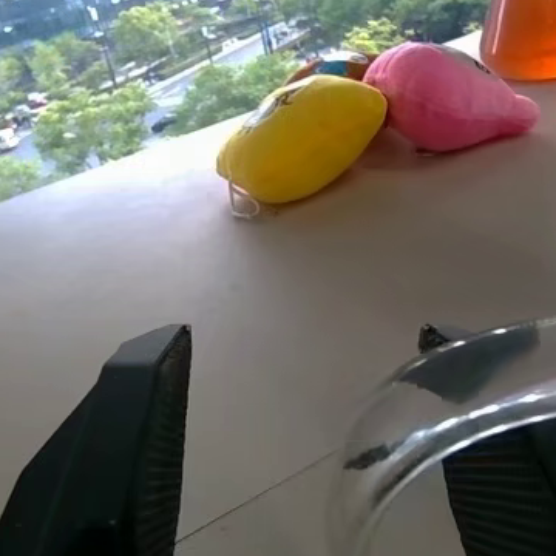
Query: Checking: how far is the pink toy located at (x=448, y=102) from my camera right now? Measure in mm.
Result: 339
